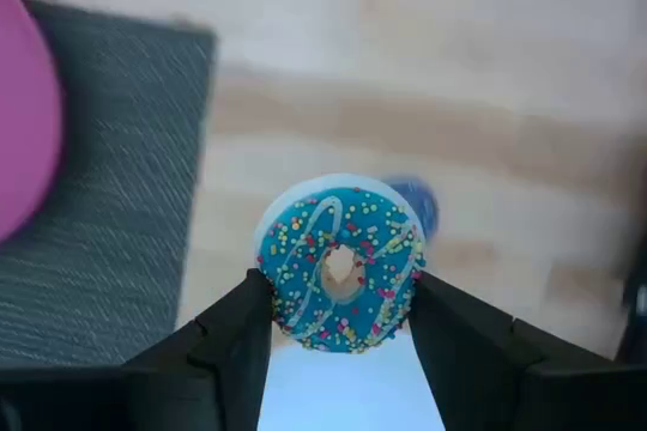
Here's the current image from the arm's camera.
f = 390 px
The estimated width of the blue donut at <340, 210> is 43 millimetres.
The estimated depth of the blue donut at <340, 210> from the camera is 97 millimetres.
